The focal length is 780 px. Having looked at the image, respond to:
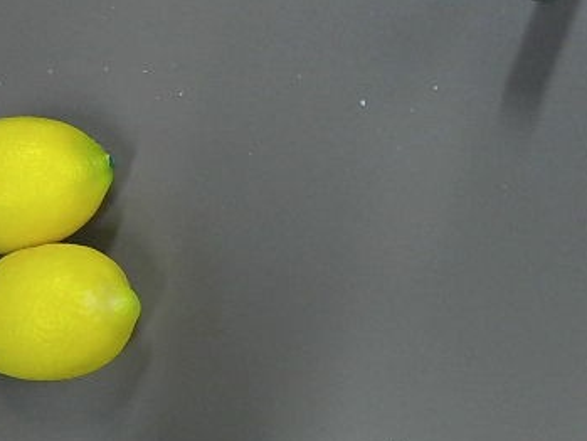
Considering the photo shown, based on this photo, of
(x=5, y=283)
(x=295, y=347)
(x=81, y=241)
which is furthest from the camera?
(x=81, y=241)

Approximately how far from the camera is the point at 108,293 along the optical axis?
1.198 ft

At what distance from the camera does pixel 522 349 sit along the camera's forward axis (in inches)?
14.60

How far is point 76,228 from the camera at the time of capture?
1.289 feet

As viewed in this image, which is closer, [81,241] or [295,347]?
[295,347]

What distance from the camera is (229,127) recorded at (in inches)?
16.42

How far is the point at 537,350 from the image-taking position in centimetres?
36.9

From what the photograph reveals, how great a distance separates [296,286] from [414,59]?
13.1 cm

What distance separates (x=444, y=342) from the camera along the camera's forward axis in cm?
37.8

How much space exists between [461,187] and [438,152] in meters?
0.022

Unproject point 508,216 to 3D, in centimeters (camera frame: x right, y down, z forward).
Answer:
(10.6, -0.2, 38.3)

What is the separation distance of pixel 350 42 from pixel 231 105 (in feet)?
0.230

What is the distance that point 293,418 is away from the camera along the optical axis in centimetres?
38.5

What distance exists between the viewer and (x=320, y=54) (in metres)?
0.415

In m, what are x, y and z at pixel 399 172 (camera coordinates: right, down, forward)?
(0.054, -0.024, 0.397)

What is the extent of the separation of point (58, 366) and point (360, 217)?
164mm

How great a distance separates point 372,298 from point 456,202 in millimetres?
64

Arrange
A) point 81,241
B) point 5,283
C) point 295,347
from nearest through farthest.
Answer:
1. point 5,283
2. point 295,347
3. point 81,241

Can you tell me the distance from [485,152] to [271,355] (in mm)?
148

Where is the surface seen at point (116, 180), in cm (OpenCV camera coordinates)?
(-9.5, -2.1, 42.3)

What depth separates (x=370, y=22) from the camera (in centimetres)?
41.3

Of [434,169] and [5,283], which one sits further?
[434,169]
